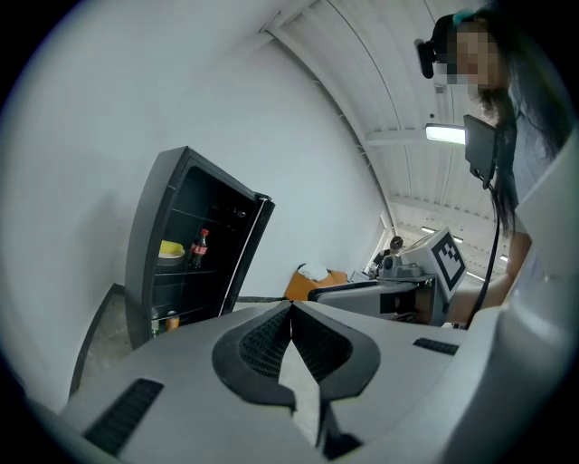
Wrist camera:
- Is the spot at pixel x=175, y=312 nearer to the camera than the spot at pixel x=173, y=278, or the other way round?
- The spot at pixel x=175, y=312
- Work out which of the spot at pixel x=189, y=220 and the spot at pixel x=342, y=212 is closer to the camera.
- The spot at pixel x=189, y=220
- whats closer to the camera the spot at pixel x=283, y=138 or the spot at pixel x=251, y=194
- The spot at pixel x=251, y=194
